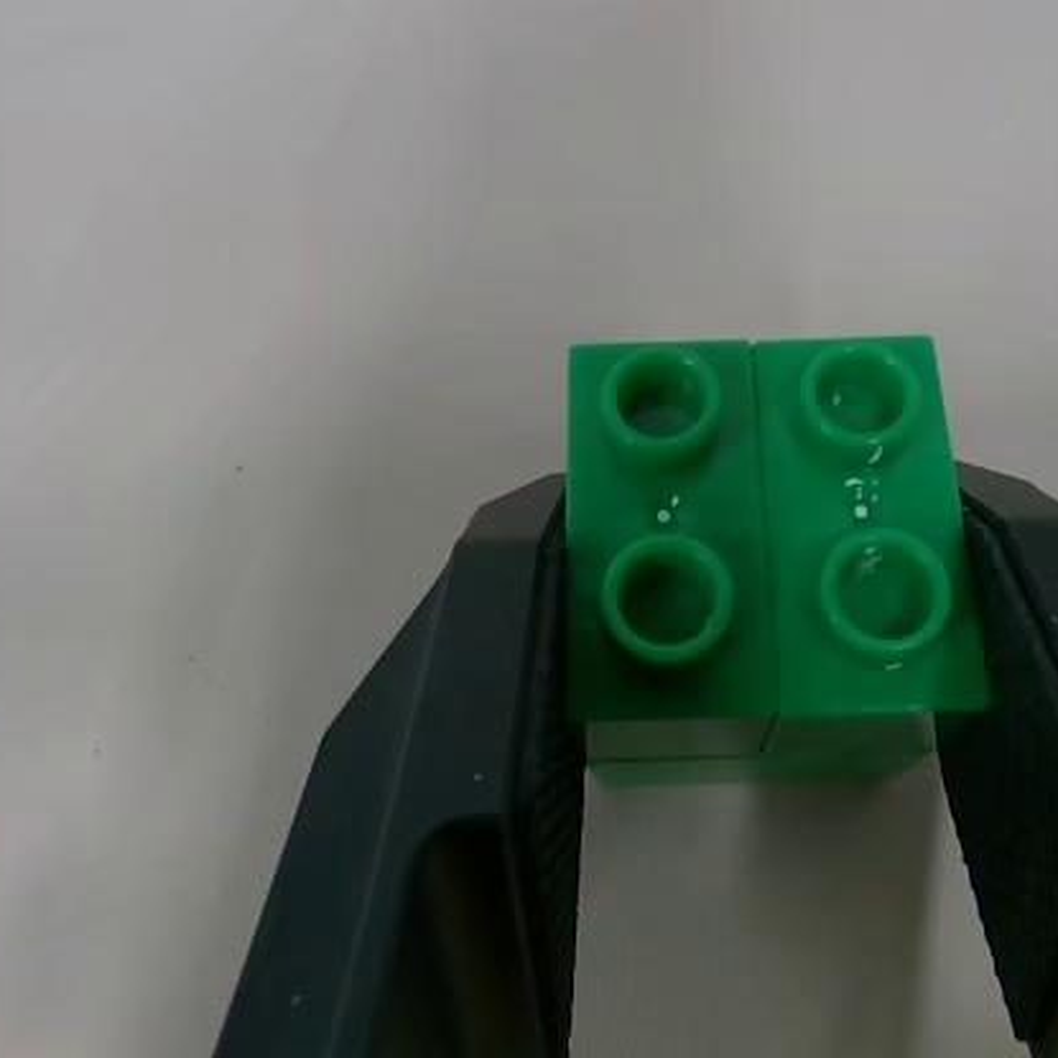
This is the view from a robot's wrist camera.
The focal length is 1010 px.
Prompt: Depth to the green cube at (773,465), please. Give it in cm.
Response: About 8.3 cm

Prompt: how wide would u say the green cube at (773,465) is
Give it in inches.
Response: About 1.2 in

